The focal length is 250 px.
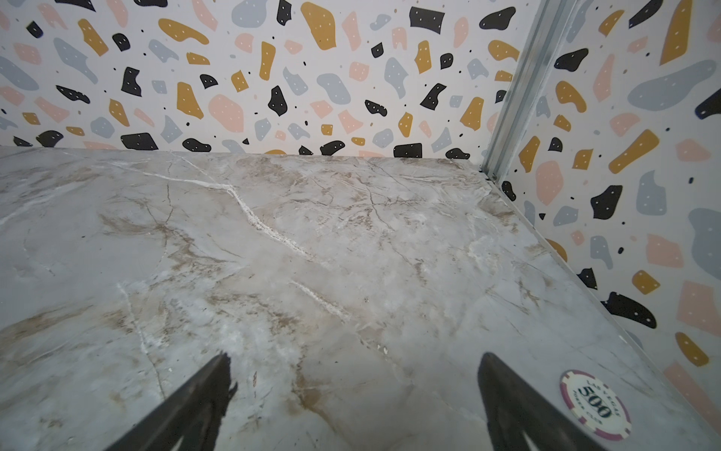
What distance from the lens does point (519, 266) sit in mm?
281

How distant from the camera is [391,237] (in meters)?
0.306

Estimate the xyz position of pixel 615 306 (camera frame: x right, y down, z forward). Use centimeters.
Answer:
(30.6, 9.1, 29.6)

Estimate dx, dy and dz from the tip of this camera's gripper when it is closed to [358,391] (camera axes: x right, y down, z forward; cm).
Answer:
(0.3, 6.1, 8.5)

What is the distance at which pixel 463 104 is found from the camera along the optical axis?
1.483ft

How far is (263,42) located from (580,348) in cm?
52.0

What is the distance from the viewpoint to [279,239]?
294 millimetres

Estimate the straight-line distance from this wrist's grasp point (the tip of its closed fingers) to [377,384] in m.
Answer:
0.108

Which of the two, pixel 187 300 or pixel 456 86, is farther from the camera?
pixel 456 86

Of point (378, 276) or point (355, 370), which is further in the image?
point (378, 276)

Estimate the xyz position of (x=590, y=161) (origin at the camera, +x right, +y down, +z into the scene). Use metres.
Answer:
(0.306, -0.076, 0.329)

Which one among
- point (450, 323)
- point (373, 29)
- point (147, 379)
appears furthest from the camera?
point (373, 29)

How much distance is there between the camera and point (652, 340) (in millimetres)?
261

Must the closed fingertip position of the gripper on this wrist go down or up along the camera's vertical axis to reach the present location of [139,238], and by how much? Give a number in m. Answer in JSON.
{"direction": "up", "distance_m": 0.035}

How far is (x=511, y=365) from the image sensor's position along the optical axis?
0.652 ft

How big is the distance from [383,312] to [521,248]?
194 millimetres

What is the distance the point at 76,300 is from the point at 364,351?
255mm

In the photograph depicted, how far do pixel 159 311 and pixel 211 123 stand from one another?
1.136ft

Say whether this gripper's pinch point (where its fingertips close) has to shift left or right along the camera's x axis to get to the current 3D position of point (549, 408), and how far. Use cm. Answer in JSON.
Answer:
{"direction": "right", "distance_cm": 5.2}

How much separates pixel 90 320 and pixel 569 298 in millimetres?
433

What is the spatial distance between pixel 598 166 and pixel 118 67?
703mm

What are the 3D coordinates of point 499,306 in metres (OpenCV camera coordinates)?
(0.137, 0.074, 0.239)

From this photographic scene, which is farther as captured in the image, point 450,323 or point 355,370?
point 450,323

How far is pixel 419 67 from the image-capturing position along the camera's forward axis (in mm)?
417

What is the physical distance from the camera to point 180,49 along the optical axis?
38.9cm

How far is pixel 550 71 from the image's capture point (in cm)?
38.6

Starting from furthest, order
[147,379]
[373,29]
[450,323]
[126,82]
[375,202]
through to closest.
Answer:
1. [126,82]
2. [373,29]
3. [375,202]
4. [450,323]
5. [147,379]
